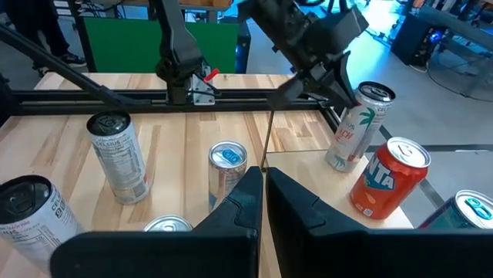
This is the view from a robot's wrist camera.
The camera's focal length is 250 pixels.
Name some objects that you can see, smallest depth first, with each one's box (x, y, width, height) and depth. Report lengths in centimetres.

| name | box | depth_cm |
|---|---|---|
| silver can | [0, 175, 83, 98] | 23.4 |
| teal can | [418, 190, 75, 39] | 25.1 |
| silver can | [144, 215, 49, 17] | 27.0 |
| red soda can | [350, 137, 81, 82] | 31.2 |
| silver can | [87, 111, 62, 94] | 32.7 |
| silver can | [209, 141, 38, 71] | 33.1 |
| silver can | [325, 82, 70, 90] | 39.4 |
| green panel | [84, 17, 154, 56] | 143.4 |
| black computer tower | [220, 16, 31, 57] | 195.2 |
| black computer tower | [391, 14, 56, 53] | 291.2 |

